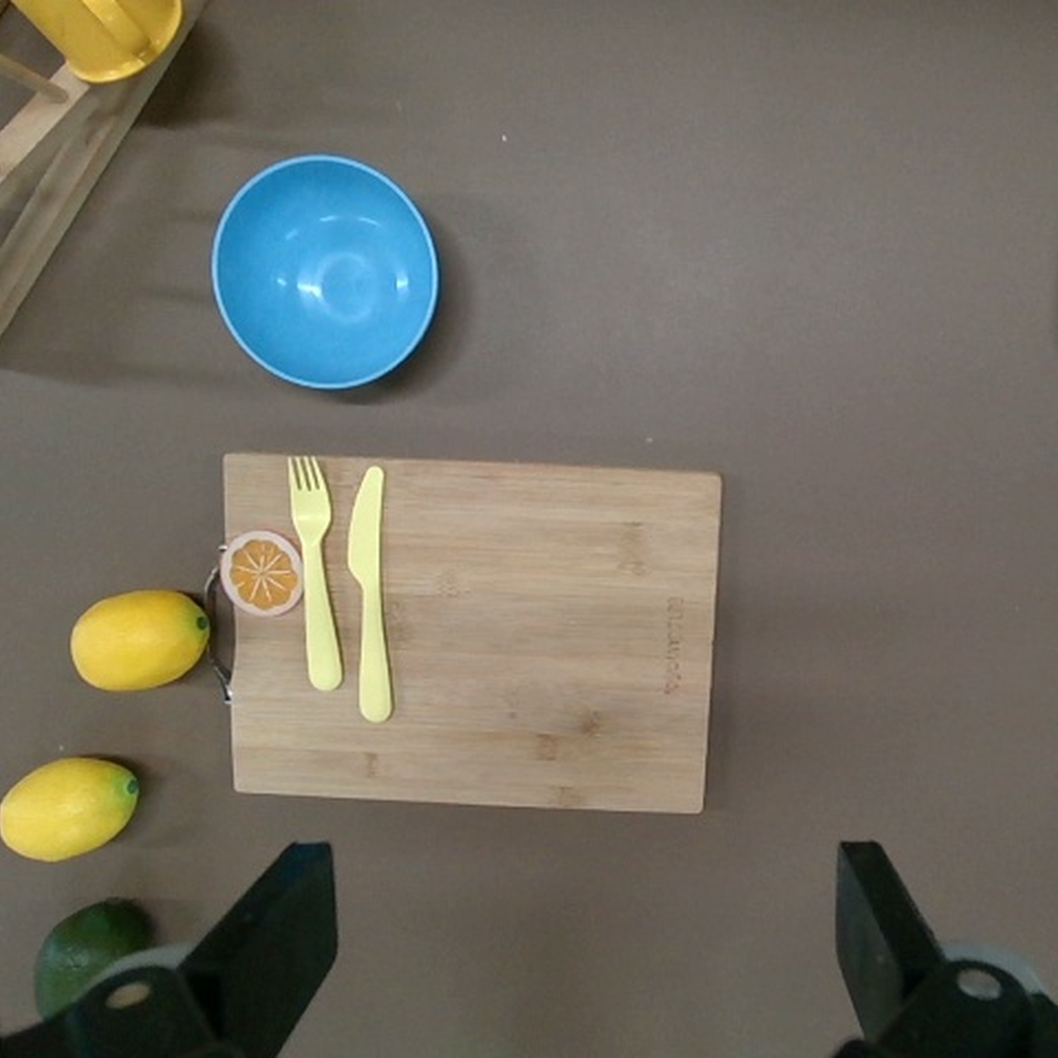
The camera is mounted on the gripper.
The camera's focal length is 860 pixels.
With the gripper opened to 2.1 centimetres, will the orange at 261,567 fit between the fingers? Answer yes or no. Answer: No
